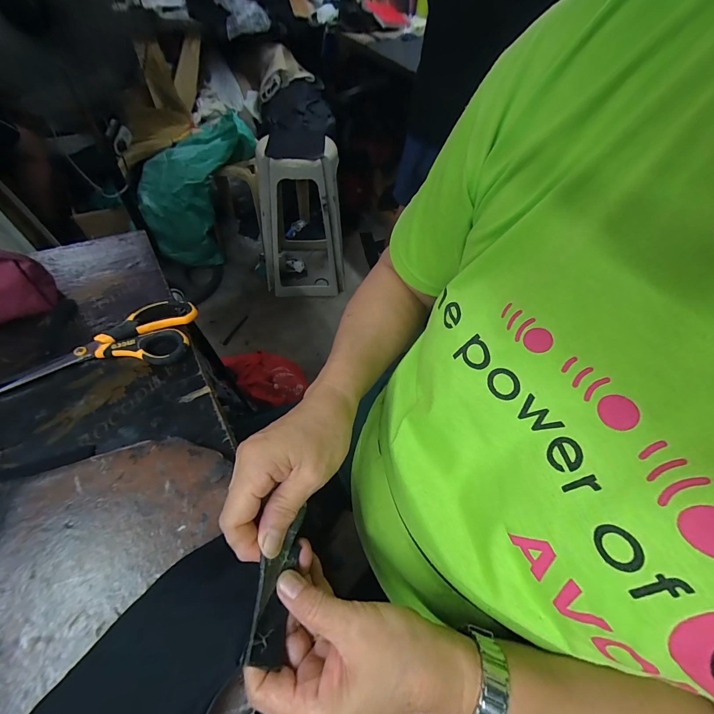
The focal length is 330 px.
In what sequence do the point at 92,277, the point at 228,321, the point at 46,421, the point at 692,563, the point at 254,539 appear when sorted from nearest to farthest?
the point at 692,563 < the point at 254,539 < the point at 46,421 < the point at 92,277 < the point at 228,321

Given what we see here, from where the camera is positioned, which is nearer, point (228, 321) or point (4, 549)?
point (4, 549)

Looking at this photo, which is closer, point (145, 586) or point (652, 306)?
point (652, 306)

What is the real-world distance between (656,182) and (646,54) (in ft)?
0.18

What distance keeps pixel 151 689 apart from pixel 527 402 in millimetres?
271

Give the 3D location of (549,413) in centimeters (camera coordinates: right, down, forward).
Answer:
(11.3, 3.3, 19.3)

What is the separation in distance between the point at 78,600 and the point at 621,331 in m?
0.37

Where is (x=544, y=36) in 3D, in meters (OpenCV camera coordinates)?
(0.097, -0.167, 0.171)

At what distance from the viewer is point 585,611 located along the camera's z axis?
0.17m

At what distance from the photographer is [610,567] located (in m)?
0.16

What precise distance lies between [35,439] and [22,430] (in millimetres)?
19

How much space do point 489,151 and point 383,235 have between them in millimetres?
1574

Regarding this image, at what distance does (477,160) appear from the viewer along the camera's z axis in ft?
0.68

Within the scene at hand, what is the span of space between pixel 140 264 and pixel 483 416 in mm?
495

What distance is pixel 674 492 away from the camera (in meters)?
0.14

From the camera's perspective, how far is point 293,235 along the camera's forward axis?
1.73 m

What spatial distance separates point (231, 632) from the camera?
0.650 feet

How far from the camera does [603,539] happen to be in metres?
0.16

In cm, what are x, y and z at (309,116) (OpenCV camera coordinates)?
(-19.1, -97.4, 133.1)

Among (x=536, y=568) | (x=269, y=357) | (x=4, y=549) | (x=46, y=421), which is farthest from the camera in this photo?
(x=269, y=357)

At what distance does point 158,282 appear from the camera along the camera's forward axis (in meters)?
0.45

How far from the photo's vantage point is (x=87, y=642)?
21.2 cm

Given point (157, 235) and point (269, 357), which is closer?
point (269, 357)
